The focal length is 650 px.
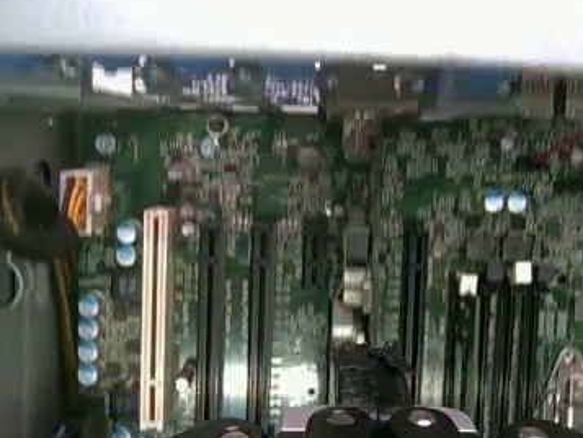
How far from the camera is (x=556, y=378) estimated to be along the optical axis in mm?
266

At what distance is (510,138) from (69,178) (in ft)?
0.556

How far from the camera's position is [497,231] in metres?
0.261

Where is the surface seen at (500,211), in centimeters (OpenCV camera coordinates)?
(8.6, -0.3, 25.9)

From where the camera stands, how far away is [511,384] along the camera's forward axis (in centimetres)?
26.7

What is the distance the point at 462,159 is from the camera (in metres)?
0.258

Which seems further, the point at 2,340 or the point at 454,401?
the point at 454,401

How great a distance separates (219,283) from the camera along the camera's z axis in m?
0.267

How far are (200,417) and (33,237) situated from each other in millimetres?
108

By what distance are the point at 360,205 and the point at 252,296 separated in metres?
0.058

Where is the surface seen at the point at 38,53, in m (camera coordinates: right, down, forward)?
(-0.043, -0.029, 0.112)

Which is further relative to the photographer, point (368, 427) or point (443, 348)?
point (443, 348)

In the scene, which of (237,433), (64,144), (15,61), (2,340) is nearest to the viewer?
(237,433)

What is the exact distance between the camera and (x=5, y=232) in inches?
7.99

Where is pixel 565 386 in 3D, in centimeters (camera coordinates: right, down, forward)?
(11.4, 7.0, 26.5)

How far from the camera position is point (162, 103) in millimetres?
231

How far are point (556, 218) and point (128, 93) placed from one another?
0.179 m

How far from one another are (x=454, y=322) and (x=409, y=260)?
0.106ft

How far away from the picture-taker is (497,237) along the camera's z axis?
26.1cm

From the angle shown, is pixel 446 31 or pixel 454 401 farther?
pixel 454 401

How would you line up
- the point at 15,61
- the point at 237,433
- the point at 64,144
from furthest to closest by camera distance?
the point at 64,144
the point at 15,61
the point at 237,433

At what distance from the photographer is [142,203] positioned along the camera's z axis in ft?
0.872
